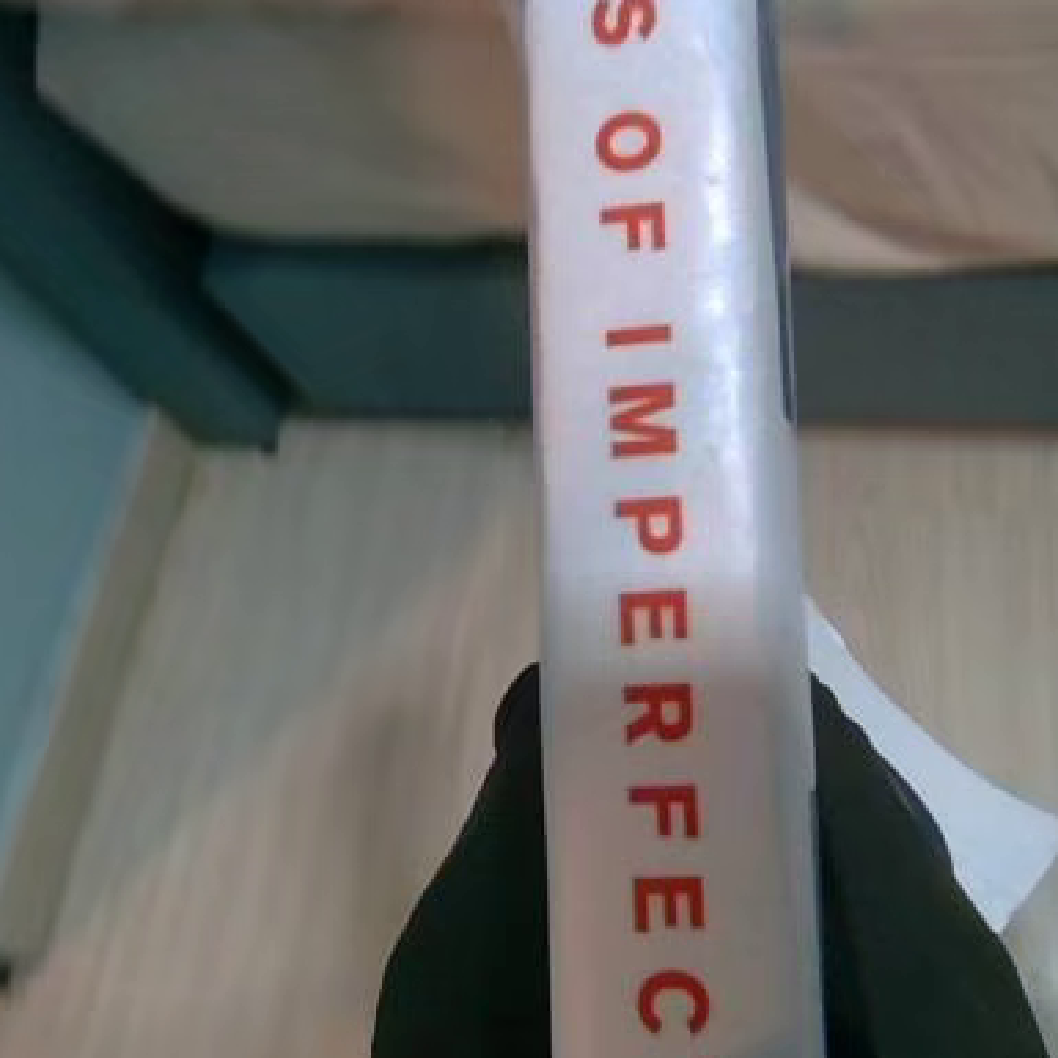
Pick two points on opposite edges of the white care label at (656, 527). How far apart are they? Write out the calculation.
Real size ≈ 1.6 cm
Edge pixels: (546, 531), (798, 523)
Size in the image = √((798 − 546)² + (531 − 523)²) = 252 px
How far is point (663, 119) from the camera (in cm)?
7.1
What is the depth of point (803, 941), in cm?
6.4
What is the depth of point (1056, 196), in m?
0.555
